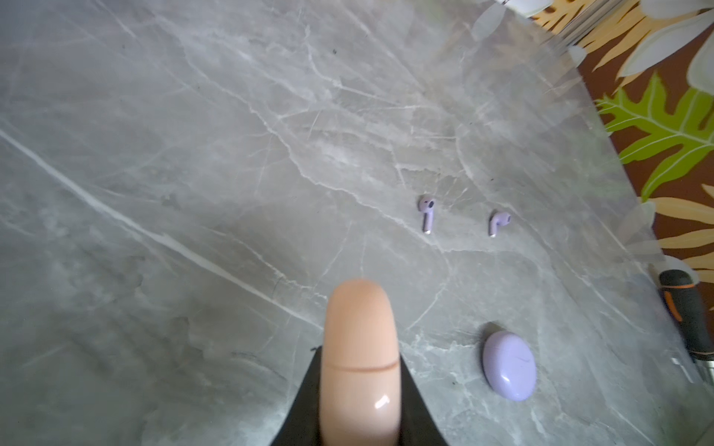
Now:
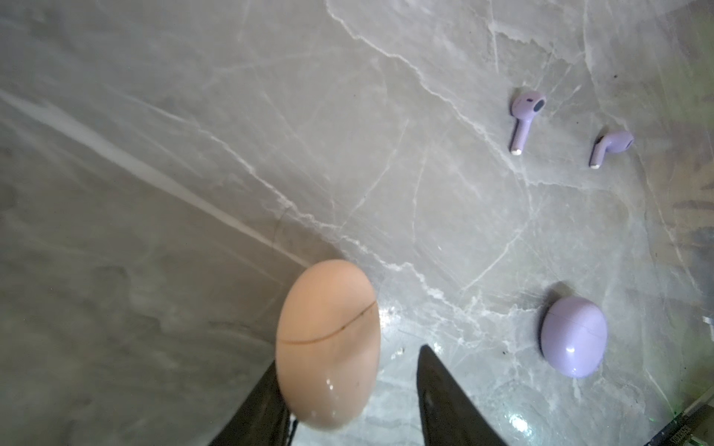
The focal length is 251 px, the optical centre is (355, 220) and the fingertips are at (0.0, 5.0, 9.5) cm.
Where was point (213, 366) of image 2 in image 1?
[232, 385]
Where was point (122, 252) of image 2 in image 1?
[187, 308]
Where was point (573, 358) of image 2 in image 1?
[511, 382]
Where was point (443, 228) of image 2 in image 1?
[384, 285]
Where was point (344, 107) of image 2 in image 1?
[312, 219]
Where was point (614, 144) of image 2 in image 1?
[500, 220]
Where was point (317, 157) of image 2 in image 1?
[297, 247]
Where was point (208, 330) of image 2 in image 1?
[231, 358]
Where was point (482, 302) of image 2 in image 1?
[425, 339]
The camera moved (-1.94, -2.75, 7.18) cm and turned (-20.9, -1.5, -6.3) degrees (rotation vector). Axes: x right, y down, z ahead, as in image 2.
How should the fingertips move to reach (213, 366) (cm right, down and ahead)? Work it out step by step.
In image 1: (232, 385)
Lens distortion: small
Corrected for the turn = (232, 385) rotated by (20.9, 1.5, 6.3) degrees = (246, 263)
Disparity in y = 263 - 366 = -103 px
Pixels from centre = 263 - 220 = 43 px
Depth = (focal length * move down - pixels from centre * move ahead) / disparity = (251 * (-2.75) - 43 * 7.18) / (-103) = (-690.25 - 308.74) / (-103) = -998.99 / (-103) = 9.7 cm
Right of the camera ≈ -5.5 cm
Down from the camera ≈ 5.3 cm
From the fingertips = (right, down, depth) - fingertips = (-5.5, 5.3, 9.7) - (0.0, 5.0, 9.5) = (-5.5, 0.3, 0.2) cm
Would the fingertips close on that exact spot? no
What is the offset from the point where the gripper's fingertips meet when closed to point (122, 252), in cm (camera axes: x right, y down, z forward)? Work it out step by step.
In image 1: (187, 308)
Lens distortion: small
Corrected for the turn = (187, 308) rotated by (20.9, 1.5, 6.3) degrees = (200, 195)
Disparity in x = 200 - 122 = 78 px
Pixels from centre = 200 - 355 = -155 px
Depth = (focal length * move right - pixels from centre * move ahead) / disparity = (251 * (-1.94) - (-155) * 7.18) / 78 = (-486.94 - (-1112.9)) / 78 = 625.96 / 78 = 8.0 cm
Right of the camera = (x - centre x) * depth / focal length = (122 - 355) * 8.0 / 251 = -7.4 cm
Down from the camera = (y - centre y) * depth / focal length = (252 - 220) * 8.0 / 251 = 1.0 cm
From the fingertips = (right, down, depth) - fingertips = (-7.4, 1.0, 8.0) - (0.0, 5.0, 9.5) = (-7.4, -4.0, -1.5) cm
Would the fingertips close on that exact spot? no
